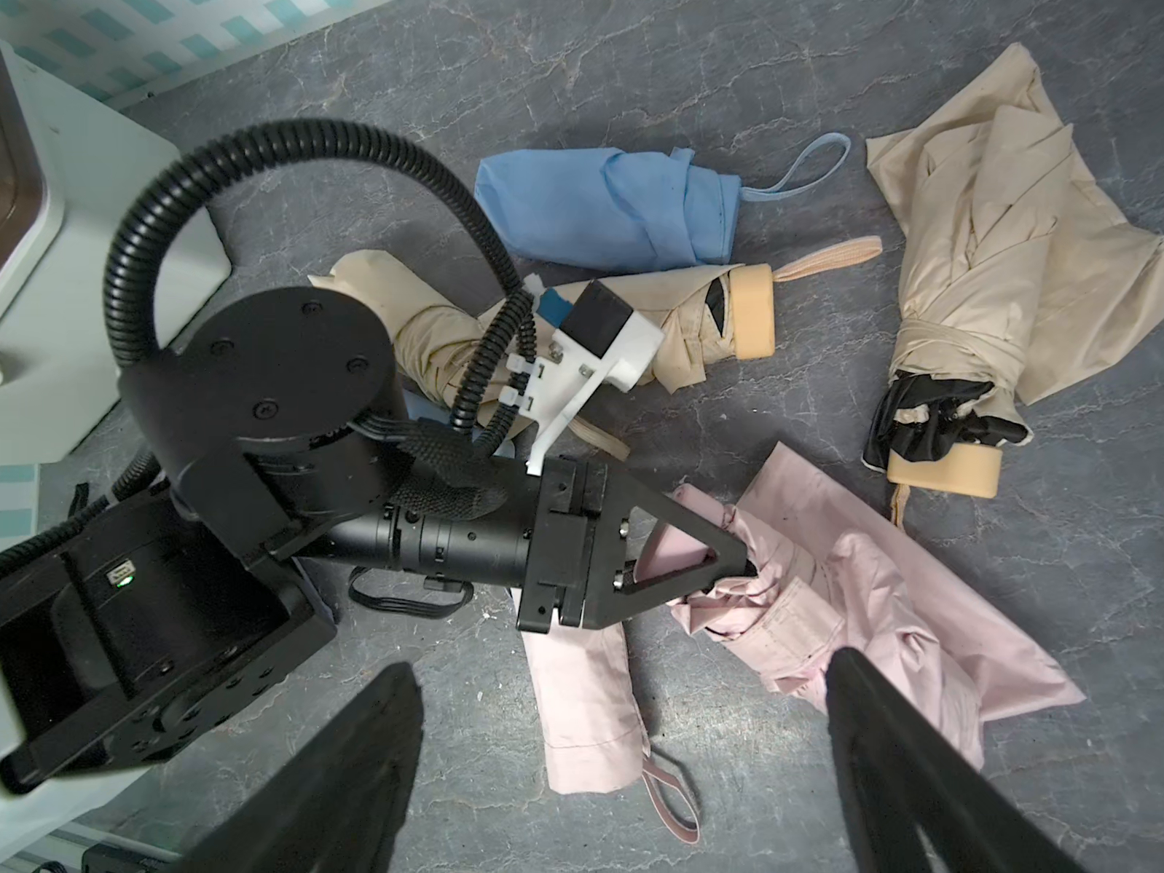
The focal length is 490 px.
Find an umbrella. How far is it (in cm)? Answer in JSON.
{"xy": [1035, 286], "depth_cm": 23.9}
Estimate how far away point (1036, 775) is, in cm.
26.4
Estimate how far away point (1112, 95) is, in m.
0.274
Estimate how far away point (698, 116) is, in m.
0.346
